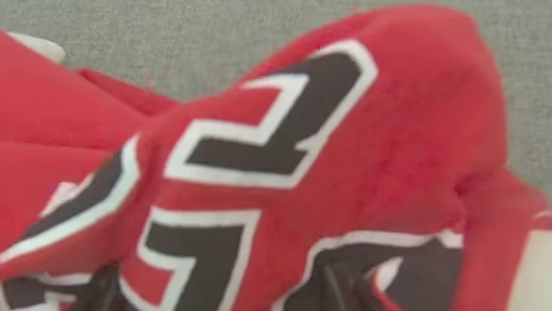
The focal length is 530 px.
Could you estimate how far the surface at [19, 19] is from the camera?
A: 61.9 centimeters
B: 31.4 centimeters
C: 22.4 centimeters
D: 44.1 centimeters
C
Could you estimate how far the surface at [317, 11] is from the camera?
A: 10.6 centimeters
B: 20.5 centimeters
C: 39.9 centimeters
B
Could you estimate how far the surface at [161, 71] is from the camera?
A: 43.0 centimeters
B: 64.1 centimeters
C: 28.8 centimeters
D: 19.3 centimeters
D
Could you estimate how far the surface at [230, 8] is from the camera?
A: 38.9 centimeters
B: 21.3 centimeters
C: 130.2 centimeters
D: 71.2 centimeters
B
